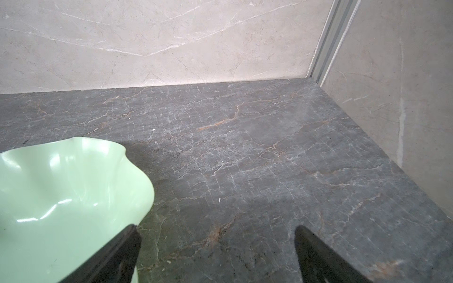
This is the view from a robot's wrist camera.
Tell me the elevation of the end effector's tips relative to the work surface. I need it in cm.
To bring its tips level with the work surface, the hand must descend 8.9 centimeters.
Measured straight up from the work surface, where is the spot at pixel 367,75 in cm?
Measured up from the work surface, the spot at pixel 367,75 is at 5.0 centimeters.
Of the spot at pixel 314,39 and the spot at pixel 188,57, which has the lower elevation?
Of the spot at pixel 314,39 and the spot at pixel 188,57, the spot at pixel 188,57 is lower.
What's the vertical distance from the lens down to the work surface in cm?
The camera is 19.1 centimeters above the work surface.
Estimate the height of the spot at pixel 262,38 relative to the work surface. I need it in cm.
Measured up from the work surface, the spot at pixel 262,38 is at 8.1 centimeters.
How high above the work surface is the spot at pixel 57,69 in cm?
Measured up from the work surface, the spot at pixel 57,69 is at 4.0 centimeters.
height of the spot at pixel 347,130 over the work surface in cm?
Relative to the work surface, the height of the spot at pixel 347,130 is 0.0 centimeters.
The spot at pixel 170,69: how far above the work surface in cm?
Measured up from the work surface, the spot at pixel 170,69 is at 2.5 centimeters.
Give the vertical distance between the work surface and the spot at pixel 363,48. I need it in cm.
The spot at pixel 363,48 is 8.2 centimeters above the work surface.
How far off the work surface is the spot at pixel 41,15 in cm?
Relative to the work surface, the height of the spot at pixel 41,15 is 13.7 centimeters.
